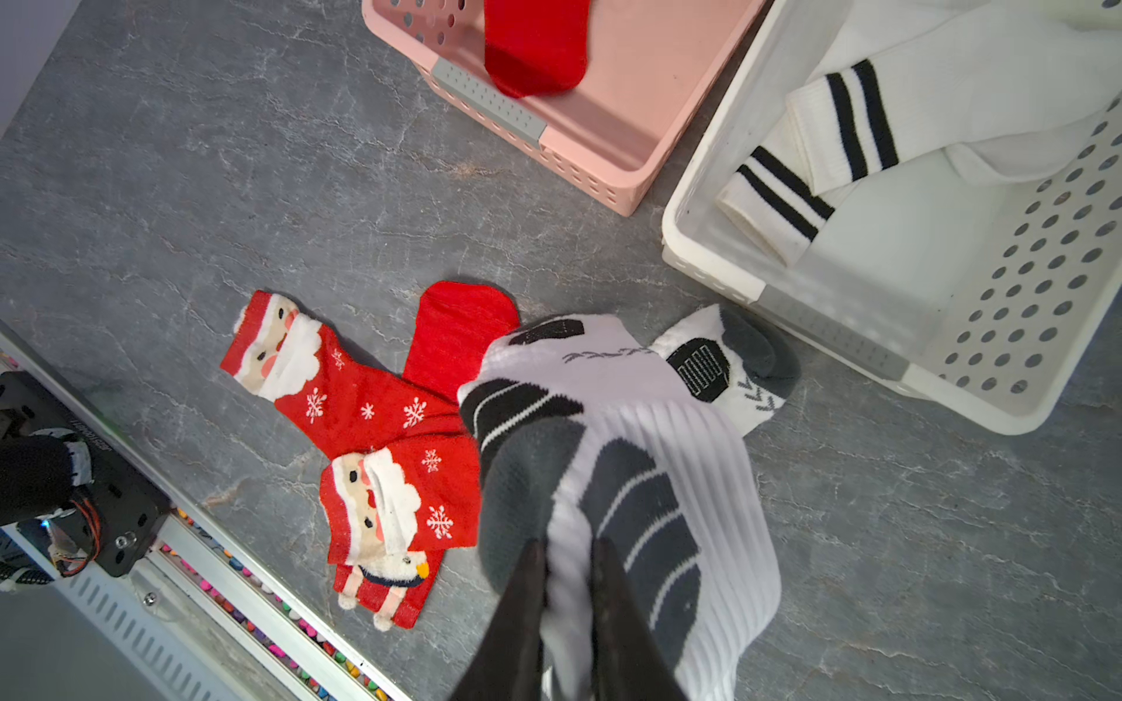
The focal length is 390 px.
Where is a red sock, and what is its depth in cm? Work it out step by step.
Pixel: (535, 56)
Edges: (485, 48), (586, 48)
Apparent size = 586 - 485 = 101 px
Actual size ≈ 7.8 cm
Distance from the camera = focal length × actual size / apparent size = 390 × 7.8 / 101 = 30.1 cm
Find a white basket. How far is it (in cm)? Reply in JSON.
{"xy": [952, 290], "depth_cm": 27.2}
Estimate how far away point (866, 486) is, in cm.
27.5
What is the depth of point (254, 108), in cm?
34.2
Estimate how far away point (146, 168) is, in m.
0.351
